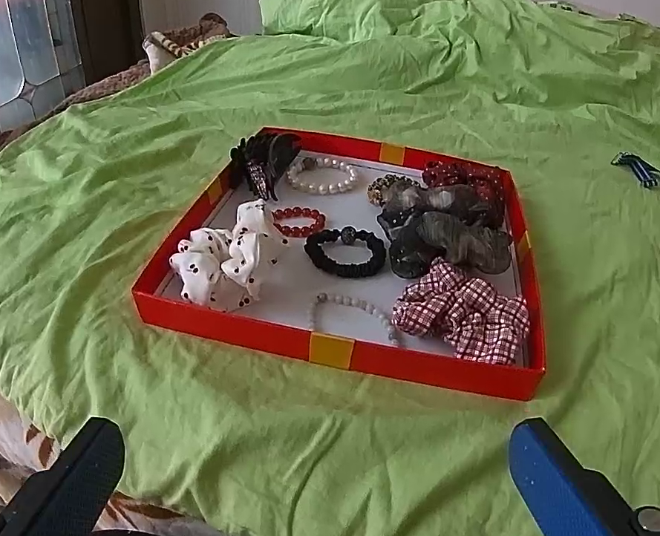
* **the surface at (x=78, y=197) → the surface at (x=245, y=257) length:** 22cm.
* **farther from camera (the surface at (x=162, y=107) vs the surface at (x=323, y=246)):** The surface at (x=162, y=107).
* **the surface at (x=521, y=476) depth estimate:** 10cm.
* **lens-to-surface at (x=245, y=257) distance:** 28cm.
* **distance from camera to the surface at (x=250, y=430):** 22cm.
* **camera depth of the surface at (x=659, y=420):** 24cm.
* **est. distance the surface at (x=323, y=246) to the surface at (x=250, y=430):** 17cm.
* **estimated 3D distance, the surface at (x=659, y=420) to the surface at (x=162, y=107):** 66cm.
